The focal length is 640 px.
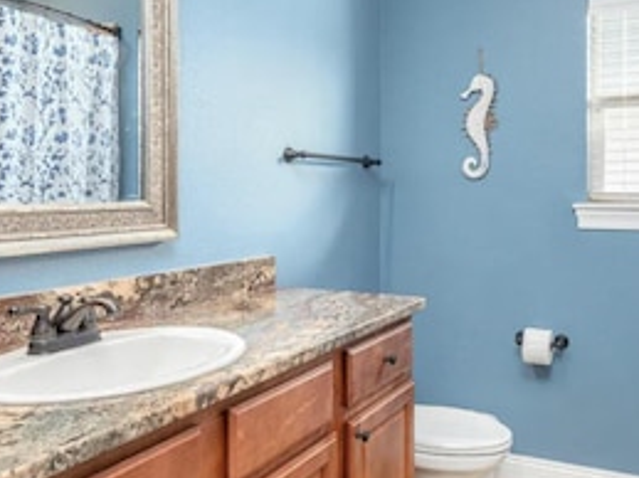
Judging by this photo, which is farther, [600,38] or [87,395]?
[600,38]

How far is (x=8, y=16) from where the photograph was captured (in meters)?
1.39

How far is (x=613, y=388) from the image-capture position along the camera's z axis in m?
2.39

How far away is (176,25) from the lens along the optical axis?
1703 millimetres

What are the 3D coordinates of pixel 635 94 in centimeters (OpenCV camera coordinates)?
(123, -56, 230)

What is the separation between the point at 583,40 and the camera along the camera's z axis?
2.37 meters

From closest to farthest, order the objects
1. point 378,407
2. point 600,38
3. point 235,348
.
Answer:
point 235,348, point 378,407, point 600,38

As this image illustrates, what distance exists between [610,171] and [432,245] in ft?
2.64

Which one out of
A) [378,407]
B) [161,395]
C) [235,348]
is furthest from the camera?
[378,407]

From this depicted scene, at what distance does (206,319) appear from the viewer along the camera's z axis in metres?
1.63

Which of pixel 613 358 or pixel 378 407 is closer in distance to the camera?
pixel 378 407

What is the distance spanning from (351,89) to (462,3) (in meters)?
0.62

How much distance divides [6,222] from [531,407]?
206cm

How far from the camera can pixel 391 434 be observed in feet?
5.59

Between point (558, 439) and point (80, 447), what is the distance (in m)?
2.17

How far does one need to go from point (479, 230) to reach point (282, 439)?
1.61m

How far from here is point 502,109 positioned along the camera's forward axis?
2553 mm

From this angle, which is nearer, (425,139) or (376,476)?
(376,476)

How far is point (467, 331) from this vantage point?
8.84ft

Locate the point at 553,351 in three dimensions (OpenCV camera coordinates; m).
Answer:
(0.95, 0.44, 2.47)

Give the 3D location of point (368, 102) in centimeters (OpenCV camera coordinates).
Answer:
(23, -61, 275)

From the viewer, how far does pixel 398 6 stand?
9.08ft

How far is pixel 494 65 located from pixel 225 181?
1.31 meters
